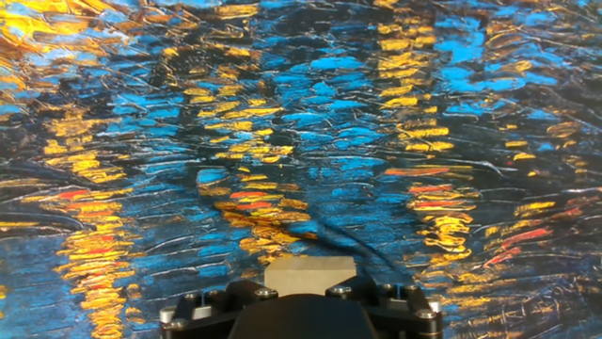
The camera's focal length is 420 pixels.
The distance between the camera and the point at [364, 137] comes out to 0.336 m.
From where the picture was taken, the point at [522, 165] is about 0.326 m away.
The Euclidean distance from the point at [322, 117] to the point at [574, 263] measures 0.219 m.
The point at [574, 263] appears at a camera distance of 0.318 m.
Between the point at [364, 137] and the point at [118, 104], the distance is 0.203 m.
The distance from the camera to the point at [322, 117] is 0.339 m.
